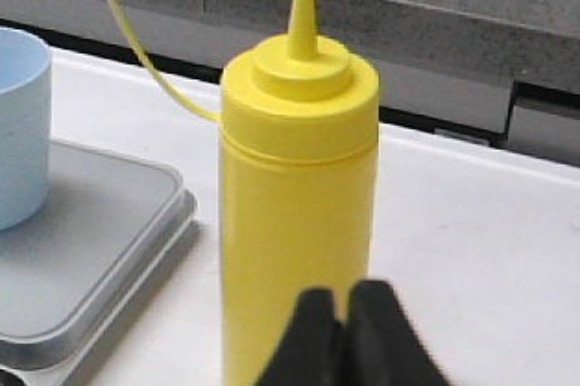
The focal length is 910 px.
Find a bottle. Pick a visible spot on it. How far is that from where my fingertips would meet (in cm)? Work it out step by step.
Where the fingertips would meet: pixel (366, 355), depth ≈ 11.7 cm
Bottle: pixel (298, 95), depth ≈ 33.1 cm
Ahead = object depth - fingertip depth = 33.1 - 11.7 = 21.4 cm
Right of the fingertips ≈ -1.9 cm
Down from the fingertips ≈ -3.6 cm
Straight-line distance = √(ahead² + right² + down²) = √(21.4² + (-1.9)² + (-3.6)²) = 21.8 cm
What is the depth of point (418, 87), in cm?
63.0
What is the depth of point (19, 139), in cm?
42.1
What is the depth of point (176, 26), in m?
0.67
